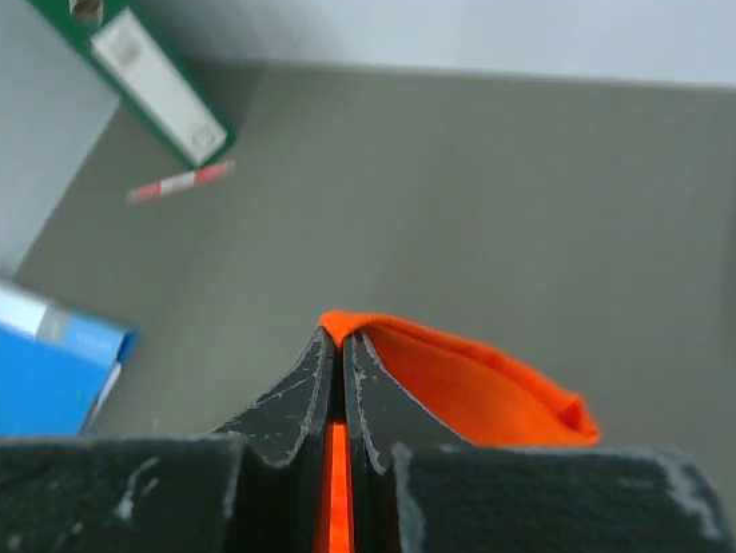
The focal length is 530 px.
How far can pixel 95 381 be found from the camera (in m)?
0.54

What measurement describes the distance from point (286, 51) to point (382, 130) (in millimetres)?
197

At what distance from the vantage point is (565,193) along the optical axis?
19.64 inches

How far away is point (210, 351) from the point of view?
1.755ft

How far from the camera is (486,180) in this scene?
52.8cm

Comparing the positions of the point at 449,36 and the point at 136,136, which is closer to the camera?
the point at 449,36

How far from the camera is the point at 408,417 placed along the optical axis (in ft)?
0.28

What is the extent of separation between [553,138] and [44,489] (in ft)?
1.83

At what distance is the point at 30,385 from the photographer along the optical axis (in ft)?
1.86

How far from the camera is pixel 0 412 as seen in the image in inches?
22.20

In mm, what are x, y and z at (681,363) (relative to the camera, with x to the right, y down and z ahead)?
(245, 68, 412)

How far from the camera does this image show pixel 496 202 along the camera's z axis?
0.52 meters

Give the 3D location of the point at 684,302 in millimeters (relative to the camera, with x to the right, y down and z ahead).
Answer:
(258, 21, 430)

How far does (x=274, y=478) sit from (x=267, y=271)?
0.52m

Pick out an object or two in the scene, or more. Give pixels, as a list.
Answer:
- orange cloth (474, 384)

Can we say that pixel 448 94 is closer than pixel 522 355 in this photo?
No

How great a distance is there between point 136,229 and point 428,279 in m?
0.37
